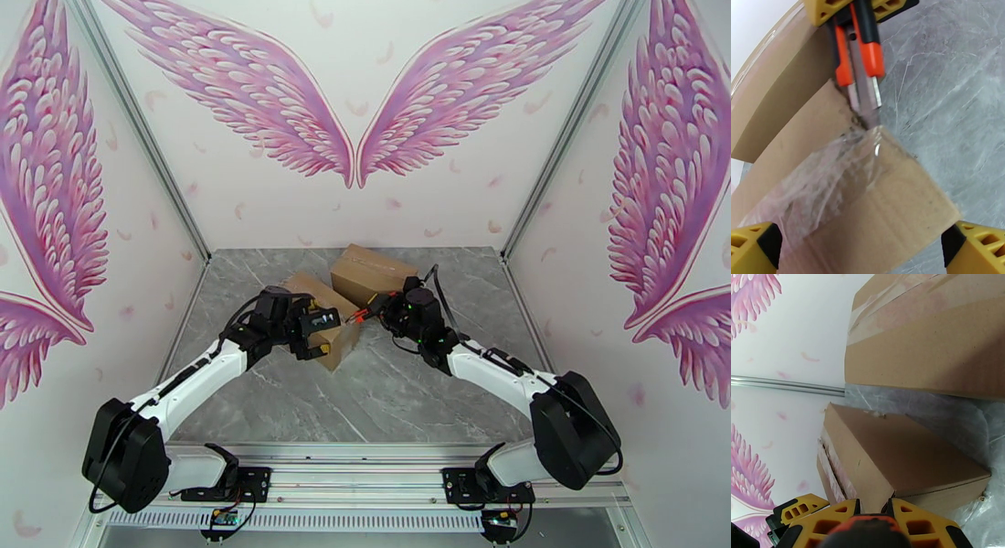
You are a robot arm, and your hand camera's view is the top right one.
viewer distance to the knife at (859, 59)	109 mm.
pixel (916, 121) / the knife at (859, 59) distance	182 mm.
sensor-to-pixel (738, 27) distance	357 mm.
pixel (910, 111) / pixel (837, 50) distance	191 mm.
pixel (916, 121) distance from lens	273 mm.
